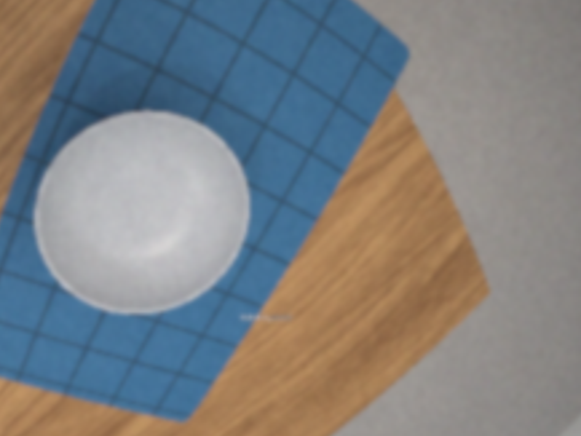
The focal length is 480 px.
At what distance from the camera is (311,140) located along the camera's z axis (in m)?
0.49

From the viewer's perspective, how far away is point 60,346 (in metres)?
0.45

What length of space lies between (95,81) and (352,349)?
46.0cm

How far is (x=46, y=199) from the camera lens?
14.15 inches

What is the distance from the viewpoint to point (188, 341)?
51.2 cm

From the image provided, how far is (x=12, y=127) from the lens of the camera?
1.167 feet

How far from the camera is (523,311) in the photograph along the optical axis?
2448 mm

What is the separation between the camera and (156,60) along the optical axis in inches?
15.45

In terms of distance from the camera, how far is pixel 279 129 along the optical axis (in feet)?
1.53

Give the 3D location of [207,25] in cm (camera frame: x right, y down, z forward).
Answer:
(-6.5, -17.3, 40.1)

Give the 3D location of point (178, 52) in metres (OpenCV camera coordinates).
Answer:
(-0.092, -0.149, 0.398)
